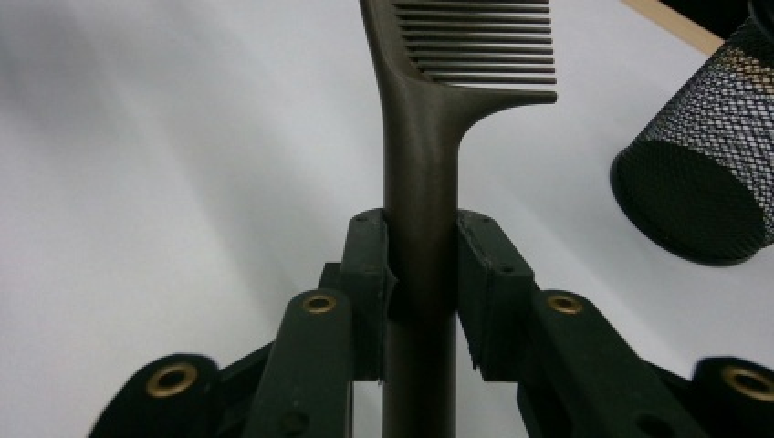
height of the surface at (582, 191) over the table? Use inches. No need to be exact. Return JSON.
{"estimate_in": 0}
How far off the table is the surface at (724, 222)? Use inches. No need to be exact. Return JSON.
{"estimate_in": 1}
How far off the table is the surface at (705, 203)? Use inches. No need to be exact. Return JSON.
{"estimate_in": 1}
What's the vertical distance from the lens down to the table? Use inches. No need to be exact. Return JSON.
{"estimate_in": 6}
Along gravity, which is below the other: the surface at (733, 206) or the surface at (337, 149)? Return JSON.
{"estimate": "surface at (337, 149)"}
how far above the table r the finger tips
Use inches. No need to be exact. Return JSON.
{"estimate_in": 2}
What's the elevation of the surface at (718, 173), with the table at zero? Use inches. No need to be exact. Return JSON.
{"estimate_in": 2}
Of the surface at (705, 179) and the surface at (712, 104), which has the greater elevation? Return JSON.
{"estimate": "surface at (712, 104)"}
